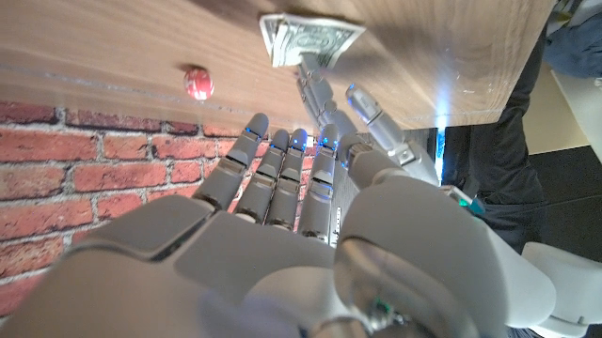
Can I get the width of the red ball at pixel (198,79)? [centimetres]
3 centimetres

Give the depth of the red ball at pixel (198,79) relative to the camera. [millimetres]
241 millimetres

